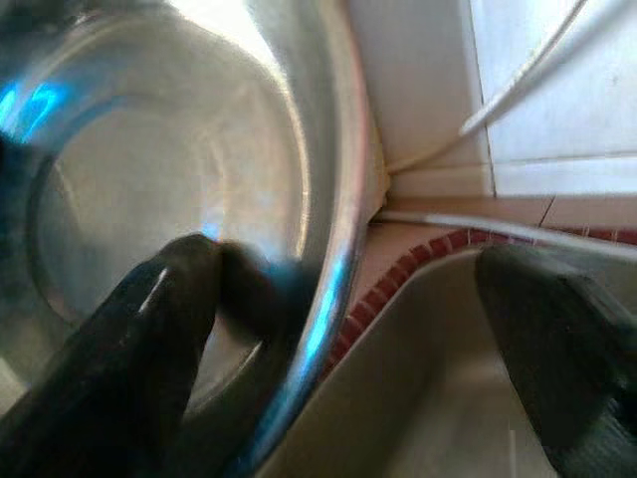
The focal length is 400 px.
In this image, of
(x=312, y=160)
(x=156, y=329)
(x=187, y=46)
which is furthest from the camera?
(x=187, y=46)

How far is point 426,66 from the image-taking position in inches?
16.42

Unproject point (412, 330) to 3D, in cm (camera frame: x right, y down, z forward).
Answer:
(8.6, 9.1, 36.8)

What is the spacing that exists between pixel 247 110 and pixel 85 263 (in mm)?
74

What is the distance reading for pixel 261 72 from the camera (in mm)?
106

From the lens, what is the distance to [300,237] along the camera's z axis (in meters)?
0.10

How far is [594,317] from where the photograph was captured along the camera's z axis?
6.3cm

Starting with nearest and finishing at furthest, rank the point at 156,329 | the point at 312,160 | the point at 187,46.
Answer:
the point at 156,329
the point at 312,160
the point at 187,46

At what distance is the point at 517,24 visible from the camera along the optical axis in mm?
350

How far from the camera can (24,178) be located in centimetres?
13.3

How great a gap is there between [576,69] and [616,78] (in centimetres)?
3.0

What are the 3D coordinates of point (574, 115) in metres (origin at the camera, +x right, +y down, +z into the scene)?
(0.231, -0.105, 0.357)

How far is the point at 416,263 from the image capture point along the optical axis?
1.245 feet

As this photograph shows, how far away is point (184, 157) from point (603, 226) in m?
0.35

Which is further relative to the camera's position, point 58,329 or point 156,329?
point 58,329

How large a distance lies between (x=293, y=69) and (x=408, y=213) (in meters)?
0.36

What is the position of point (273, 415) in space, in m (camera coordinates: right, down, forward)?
(-0.008, 0.030, 0.064)

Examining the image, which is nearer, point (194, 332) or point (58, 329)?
point (194, 332)

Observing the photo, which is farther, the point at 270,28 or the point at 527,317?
the point at 270,28

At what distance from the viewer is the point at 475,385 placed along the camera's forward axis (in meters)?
0.40

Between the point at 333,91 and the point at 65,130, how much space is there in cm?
10.4

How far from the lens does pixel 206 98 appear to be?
115 millimetres

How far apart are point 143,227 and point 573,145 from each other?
15.40 inches
